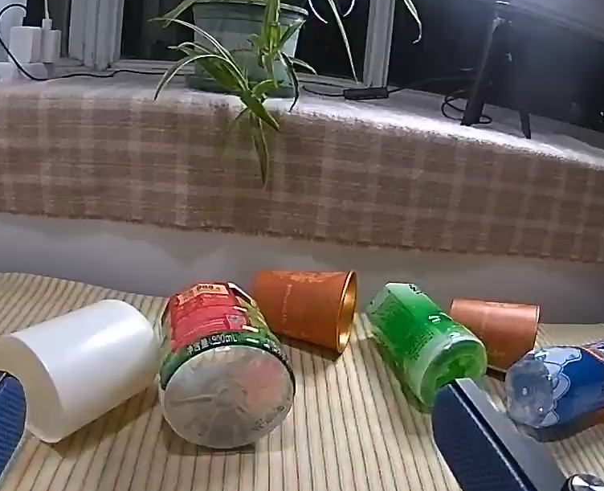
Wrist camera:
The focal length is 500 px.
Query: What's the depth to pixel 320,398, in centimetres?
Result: 37.4 cm
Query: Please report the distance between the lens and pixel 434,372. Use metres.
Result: 0.362 m
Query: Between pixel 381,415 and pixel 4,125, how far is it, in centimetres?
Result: 45.8 cm
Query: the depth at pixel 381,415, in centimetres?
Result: 36.5 cm
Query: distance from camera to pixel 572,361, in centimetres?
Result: 34.9 cm
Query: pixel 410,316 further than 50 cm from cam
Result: no
